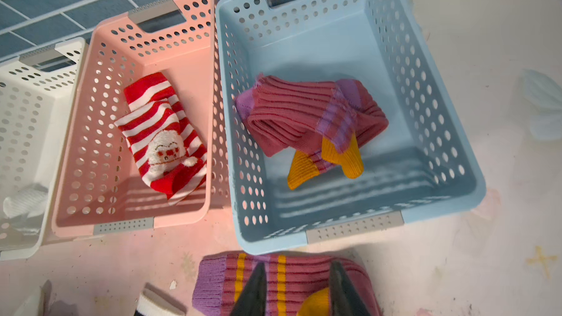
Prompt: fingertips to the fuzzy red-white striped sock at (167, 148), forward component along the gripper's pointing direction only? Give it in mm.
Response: 184 mm

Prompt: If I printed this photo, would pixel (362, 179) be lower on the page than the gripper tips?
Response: no

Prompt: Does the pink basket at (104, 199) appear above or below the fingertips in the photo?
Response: above

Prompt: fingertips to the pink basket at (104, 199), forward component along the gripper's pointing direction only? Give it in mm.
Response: 178 mm

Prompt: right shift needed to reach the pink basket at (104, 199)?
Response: no

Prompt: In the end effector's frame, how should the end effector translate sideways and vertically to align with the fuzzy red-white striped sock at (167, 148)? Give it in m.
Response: left by 0.165 m and down by 0.035 m

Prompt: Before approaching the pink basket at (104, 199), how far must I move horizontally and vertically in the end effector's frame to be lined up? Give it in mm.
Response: left by 273 mm and down by 109 mm

